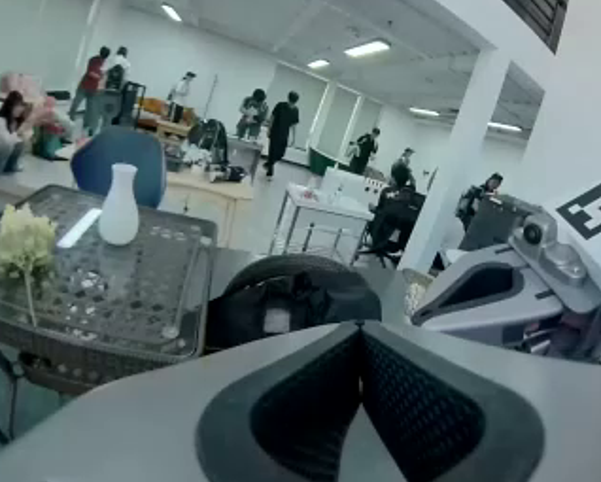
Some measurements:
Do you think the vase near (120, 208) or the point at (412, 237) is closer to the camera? The vase near (120, 208) is nearer.
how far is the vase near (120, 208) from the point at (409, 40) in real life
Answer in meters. My estimate is 3.96 meters.
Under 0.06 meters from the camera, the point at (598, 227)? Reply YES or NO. NO
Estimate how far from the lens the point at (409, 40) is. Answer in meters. 3.03 meters or so.
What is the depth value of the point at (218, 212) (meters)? Maybe 3.30 meters.
